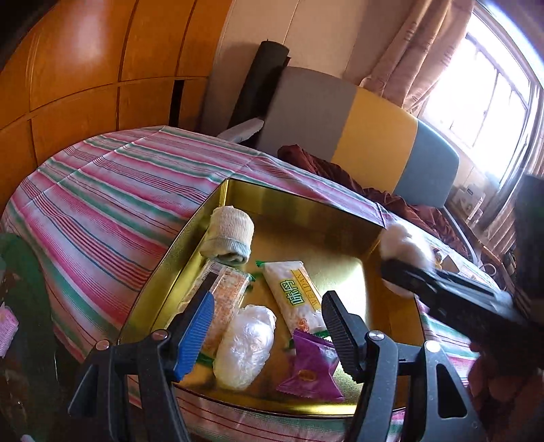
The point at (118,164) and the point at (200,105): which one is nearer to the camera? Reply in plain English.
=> The closer one is the point at (118,164).
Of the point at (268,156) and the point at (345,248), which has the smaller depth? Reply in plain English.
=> The point at (345,248).
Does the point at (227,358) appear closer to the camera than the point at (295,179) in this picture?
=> Yes.
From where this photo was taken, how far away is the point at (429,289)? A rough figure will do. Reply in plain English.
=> The camera is 11 cm from the point at (429,289).
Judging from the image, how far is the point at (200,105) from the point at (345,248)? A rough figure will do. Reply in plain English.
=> Around 127 cm, point to point.
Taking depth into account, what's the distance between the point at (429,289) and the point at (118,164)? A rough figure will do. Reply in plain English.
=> The distance is about 53 cm.
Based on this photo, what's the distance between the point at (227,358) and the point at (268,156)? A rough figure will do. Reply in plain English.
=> My estimate is 48 cm.
